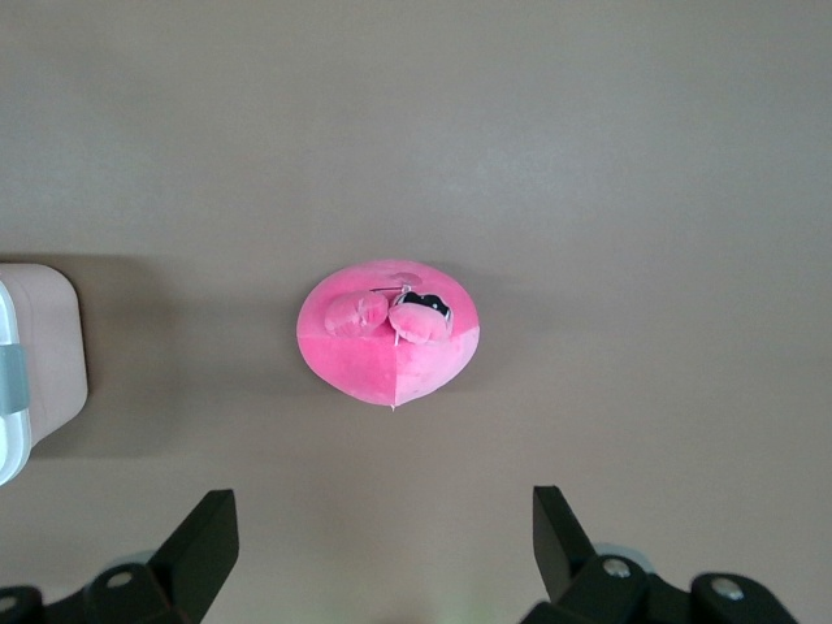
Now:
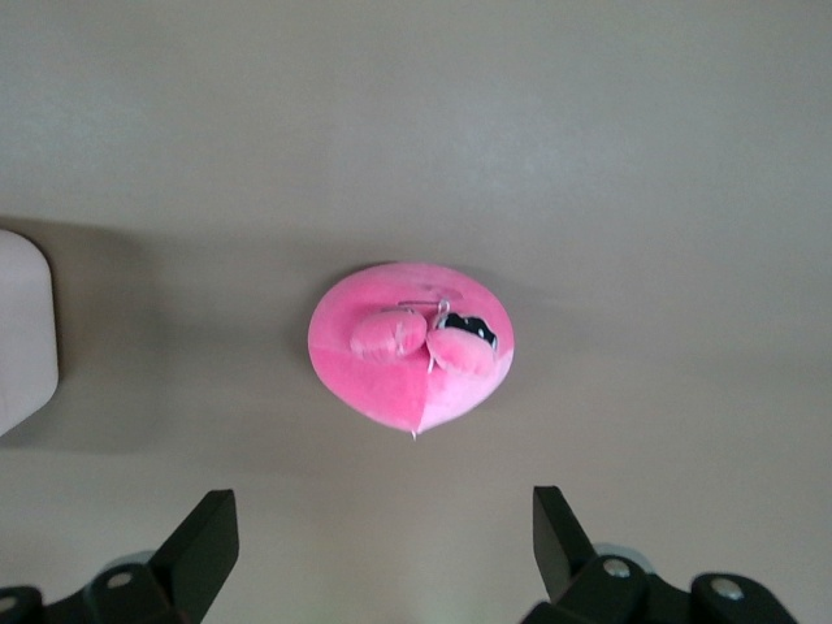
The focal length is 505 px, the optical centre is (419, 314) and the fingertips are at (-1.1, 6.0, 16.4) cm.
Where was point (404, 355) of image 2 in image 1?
[370, 329]
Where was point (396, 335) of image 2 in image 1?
[359, 309]
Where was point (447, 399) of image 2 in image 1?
[416, 370]
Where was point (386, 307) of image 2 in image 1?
[355, 292]
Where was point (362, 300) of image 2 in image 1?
[337, 291]
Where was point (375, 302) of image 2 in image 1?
[348, 291]
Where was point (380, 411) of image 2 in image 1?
[360, 387]
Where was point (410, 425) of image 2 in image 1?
[387, 399]
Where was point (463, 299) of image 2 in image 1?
[424, 283]
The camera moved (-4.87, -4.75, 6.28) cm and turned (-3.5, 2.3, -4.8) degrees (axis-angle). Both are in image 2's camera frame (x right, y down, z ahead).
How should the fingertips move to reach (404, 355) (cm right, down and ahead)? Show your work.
Same point in image 1: (370, 329)
Lens distortion: small
With the camera's turn undone = (370, 329) rotated by (3.5, -2.3, 4.8) degrees = (350, 293)
Parallax in y = 293 − 355 = -62 px
Pixels from centre = 293 − 314 = -21 px
Depth = (focal length × move down − pixels from centre × move ahead) ÷ parallax = (505 × (-4.75) − (-21) × 6.28) ÷ (-62) = (-2398.75 − (-131.88)) ÷ (-62) = -2266.87 ÷ (-62) = 36.6 cm
Right of the camera = (x − centre x) × depth ÷ focal length = (404 − 419) × 36.6 ÷ 505 = -1.1 cm
Down from the camera = (y − centre y) × depth ÷ focal length = (355 − 314) × 36.6 ÷ 505 = 3.0 cm
Offset = (right, down, depth) − fingertips = (-1.1, 3.0, 36.6) − (-1.1, 6.0, 16.4) = (0.0, -3.0, 20.2) cm
Would closing now pinch that exact spot? no
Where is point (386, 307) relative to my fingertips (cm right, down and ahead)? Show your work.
Same point in image 1: (355, 292)
Lens distortion: small
With the camera's turn undone = (355, 292) rotated by (3.5, -2.3, 4.8) degrees = (337, 255)
Parallax in y = 255 − 307 = -52 px
Pixels from centre = 255 − 314 = -59 px
Depth = (focal length × move down − pixels from centre × move ahead) ÷ parallax = (505 × (-4.75) − (-59) × 6.28) ÷ (-52) = (-2398.75 − (-370.52)) ÷ (-52) = -2028.23 ÷ (-52) = 39.0 cm
Right of the camera = (x − centre x) × depth ÷ focal length = (386 − 419) × 39.0 ÷ 505 = -2.5 cm
Down from the camera = (y − centre y) × depth ÷ focal length = (307 − 314) × 39.0 ÷ 505 = -0.5 cm
Offset = (right, down, depth) − fingertips = (-2.5, -0.5, 39.0) − (-1.1, 6.0, 16.4) = (-1.4, -6.5, 22.6) cm
Would closing now pinch that exact spot? no
